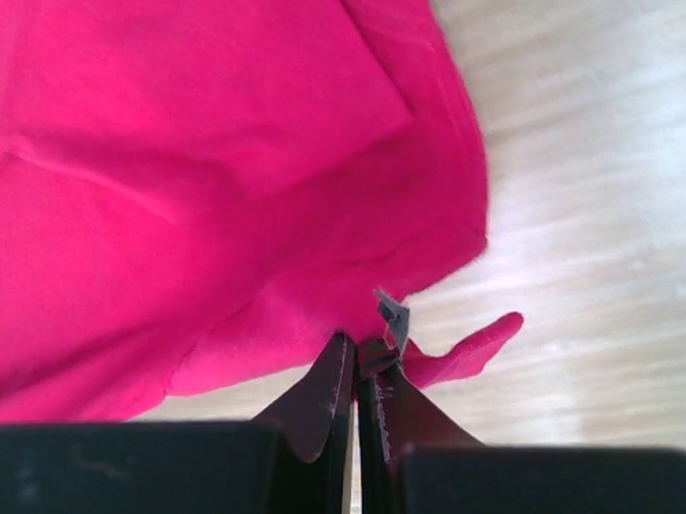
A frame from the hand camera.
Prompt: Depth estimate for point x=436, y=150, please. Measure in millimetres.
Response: Approximately 257 millimetres

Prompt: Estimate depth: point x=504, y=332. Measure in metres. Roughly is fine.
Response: Approximately 0.28 metres

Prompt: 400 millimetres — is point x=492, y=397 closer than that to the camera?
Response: Yes

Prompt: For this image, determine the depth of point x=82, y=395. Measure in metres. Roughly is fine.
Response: Approximately 0.39 metres

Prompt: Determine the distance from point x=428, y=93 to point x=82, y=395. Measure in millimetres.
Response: Approximately 318 millimetres

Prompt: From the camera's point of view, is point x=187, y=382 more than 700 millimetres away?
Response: No

